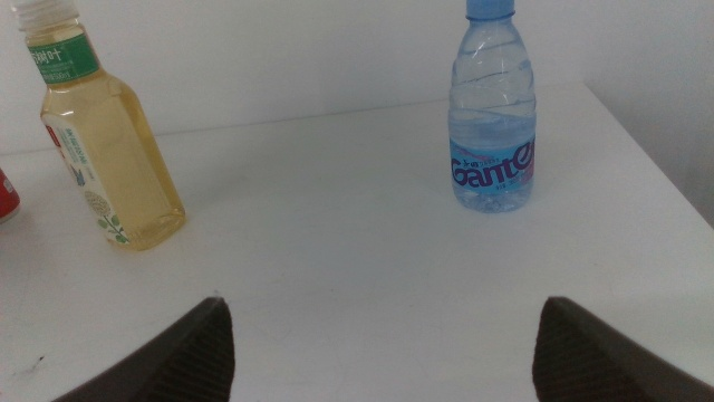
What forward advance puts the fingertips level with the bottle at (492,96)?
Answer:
around 263 millimetres
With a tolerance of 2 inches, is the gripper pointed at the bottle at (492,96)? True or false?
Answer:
false
